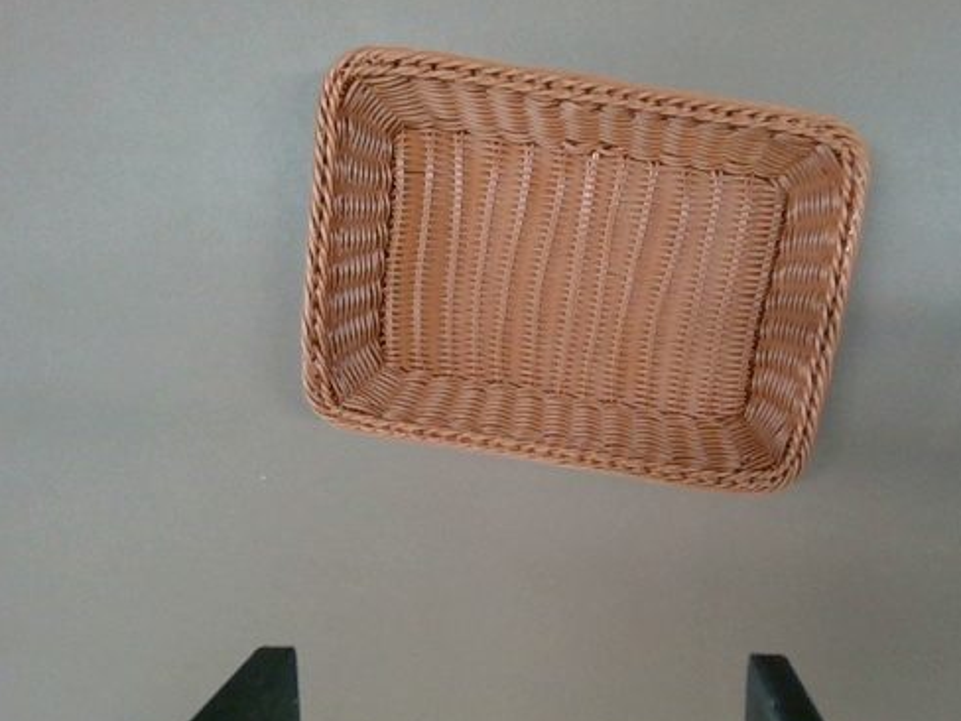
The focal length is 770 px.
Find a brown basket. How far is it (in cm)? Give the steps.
Pixel: (579, 270)
Edges: (312, 228), (839, 313)
Size in pixels = sqrt((839 - 312)**2 + (313 - 228)**2) = 534 px
Actual size ~ 34.2 cm
Distance = focal length * actual size / size in pixels = 770 * 34.2 / 534 = 49.3 cm
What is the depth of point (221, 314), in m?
0.562
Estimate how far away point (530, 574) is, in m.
0.599
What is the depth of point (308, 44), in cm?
51.8
